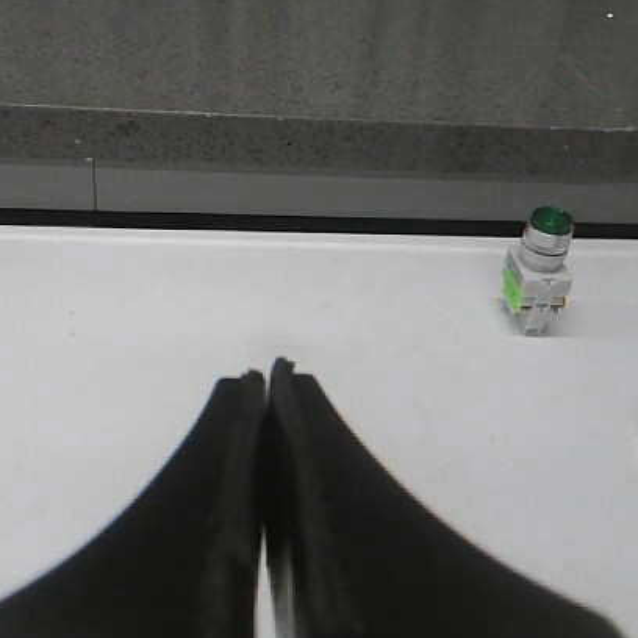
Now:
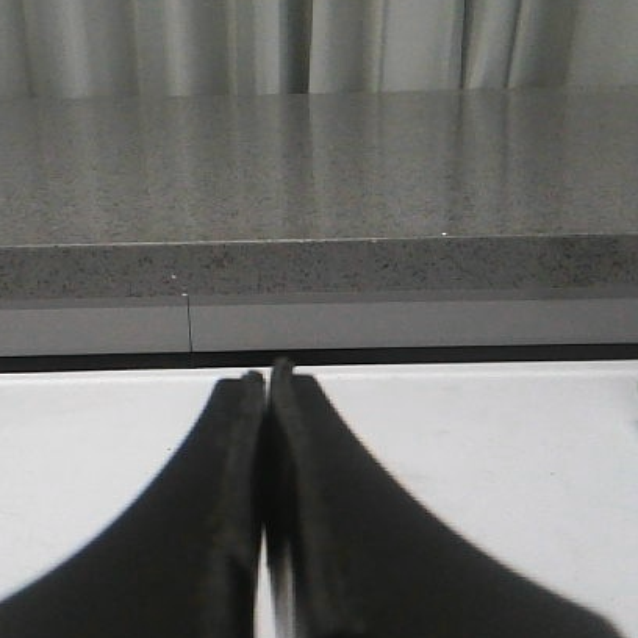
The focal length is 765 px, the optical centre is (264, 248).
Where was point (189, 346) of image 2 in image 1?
[90, 205]
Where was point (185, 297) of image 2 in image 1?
[89, 161]
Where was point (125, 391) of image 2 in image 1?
[29, 250]
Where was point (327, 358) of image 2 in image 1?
[225, 223]
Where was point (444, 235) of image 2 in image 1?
[348, 117]
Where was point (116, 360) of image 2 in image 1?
[19, 215]
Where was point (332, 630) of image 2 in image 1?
on the gripper
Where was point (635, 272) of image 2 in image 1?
[519, 162]
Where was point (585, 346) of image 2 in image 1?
[465, 223]
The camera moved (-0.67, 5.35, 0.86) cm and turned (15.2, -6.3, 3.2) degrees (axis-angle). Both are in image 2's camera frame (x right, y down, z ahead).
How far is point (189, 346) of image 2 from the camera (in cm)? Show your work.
In image 1: (90, 205)
Lens distortion: small
Without the rotation = (90, 205) rotated by (-15.2, 6.3, -3.2) degrees = (178, 417)
Shift in y = 417 - 346 = 71 px
Pixels from centre = 417 - 248 = 169 px
Depth = (focal length * move down - pixels from centre * move ahead) / shift = (765 * 5.35 - 169 * 0.86) / 71 = (4092.75 - 145.34) / 71 = 3947.41 / 71 = 55.6 cm
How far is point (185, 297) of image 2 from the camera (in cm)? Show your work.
In image 1: (89, 161)
Lens distortion: small
Without the rotation = (89, 161) rotated by (-15.2, 6.3, -3.2) degrees = (176, 373)
Shift in y = 373 - 297 = 76 px
Pixels from centre = 373 - 248 = 125 px
Depth = (focal length * move down - pixels from centre * move ahead) / shift = (765 * 5.35 - 125 * 0.86) / 76 = (4092.75 - 107.5) / 76 = 3985.25 / 76 = 52.4 cm
